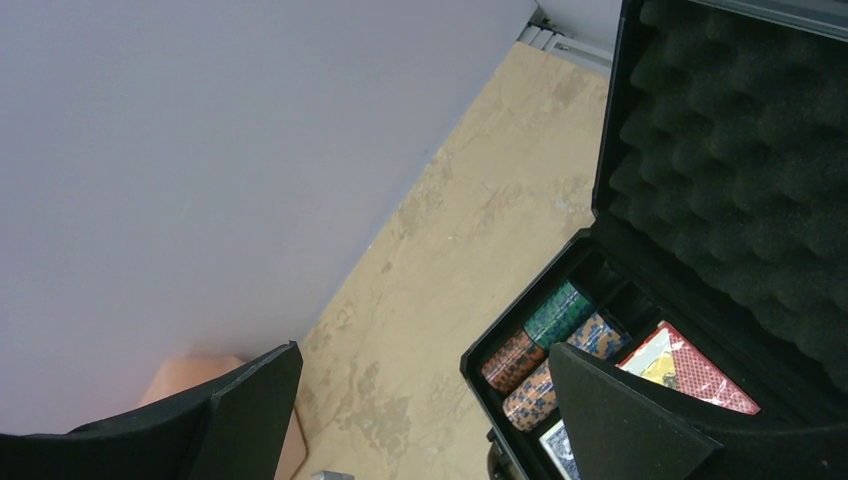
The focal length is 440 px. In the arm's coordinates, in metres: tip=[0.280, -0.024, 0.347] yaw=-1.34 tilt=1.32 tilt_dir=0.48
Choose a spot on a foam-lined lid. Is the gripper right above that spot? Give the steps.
Foam-lined lid: pixel (722, 179)
Going straight down, the gripper lands at: (705, 418)
Error right in the image ≈ 0.081 m
Error up in the image ≈ 0.140 m
Image right, in the arm's axes = (cos(yaw), sin(yaw)) = (cos(-1.34), sin(-1.34)) = (0.229, -0.973)
Image up, in the arm's axes = (-sin(yaw), cos(yaw)) = (0.973, 0.229)
Move = error right * image right + error up * image up = 0.081 * (0.229, -0.973) + 0.140 * (0.973, 0.229) = (0.155, -0.047) m
Goal = tip + move = (0.280, -0.024) + (0.155, -0.047) = (0.435, -0.071) m
Length of the move = sqrt(0.155^2 + (-0.047)^2) = 0.162 m
Lined up (within 0.02 m)? 0.162 >= 0.02, so no
